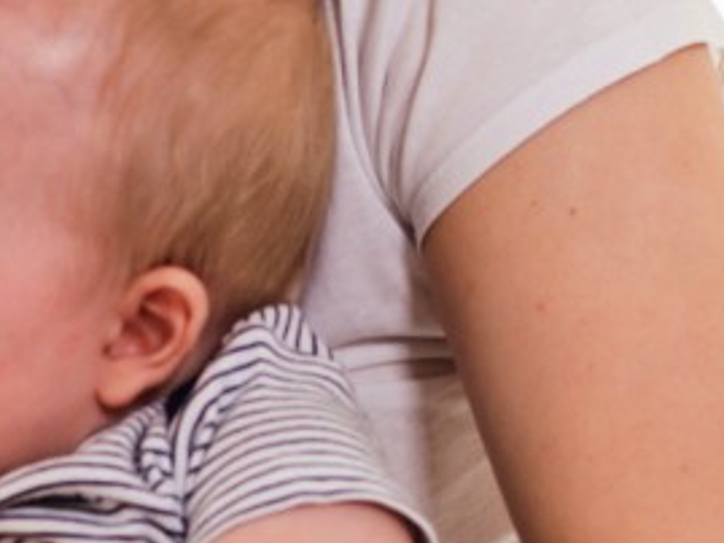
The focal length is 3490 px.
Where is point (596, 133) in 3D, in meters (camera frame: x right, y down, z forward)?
(0.07, -0.04, 1.07)

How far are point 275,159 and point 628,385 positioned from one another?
0.40 feet

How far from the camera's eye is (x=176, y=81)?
994 millimetres

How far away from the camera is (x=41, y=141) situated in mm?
979

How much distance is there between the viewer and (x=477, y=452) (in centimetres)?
119

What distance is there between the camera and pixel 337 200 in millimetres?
1097

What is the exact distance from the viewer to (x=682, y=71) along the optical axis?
1.10 metres

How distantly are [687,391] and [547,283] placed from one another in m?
0.05

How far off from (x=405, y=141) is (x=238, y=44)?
4.0 inches

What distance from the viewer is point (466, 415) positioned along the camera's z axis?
1183 mm

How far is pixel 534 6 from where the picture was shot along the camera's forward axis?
1.10 meters

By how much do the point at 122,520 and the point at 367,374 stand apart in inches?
6.8

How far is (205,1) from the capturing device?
1009 millimetres

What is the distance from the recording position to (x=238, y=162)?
1015mm

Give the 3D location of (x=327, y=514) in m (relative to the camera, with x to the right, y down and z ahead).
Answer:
(-0.01, 0.06, 0.94)

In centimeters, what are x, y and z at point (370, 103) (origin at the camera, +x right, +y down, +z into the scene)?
(0, -5, 110)
